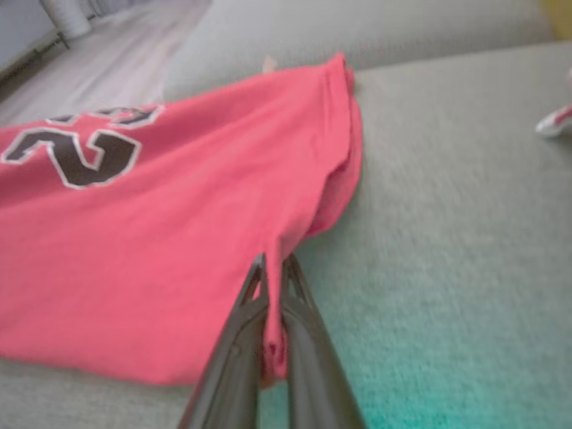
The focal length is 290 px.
Give a pixel on the jersey, and its distance along the optical axis in centimetres. Answer: column 98, row 226, 15.0 cm
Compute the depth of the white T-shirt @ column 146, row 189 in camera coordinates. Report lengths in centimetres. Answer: Not in frame
